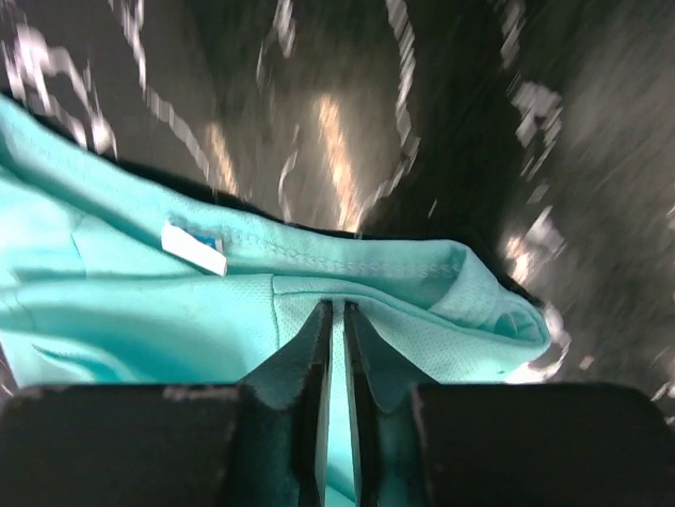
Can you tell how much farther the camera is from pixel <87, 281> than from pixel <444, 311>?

It's 34 mm deeper.

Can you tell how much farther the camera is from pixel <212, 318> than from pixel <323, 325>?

It's 38 mm deeper.

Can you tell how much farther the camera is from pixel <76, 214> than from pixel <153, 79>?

It's 27 mm deeper.

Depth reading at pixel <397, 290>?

It's 135 mm away.

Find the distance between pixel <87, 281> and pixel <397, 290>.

121 mm or so.

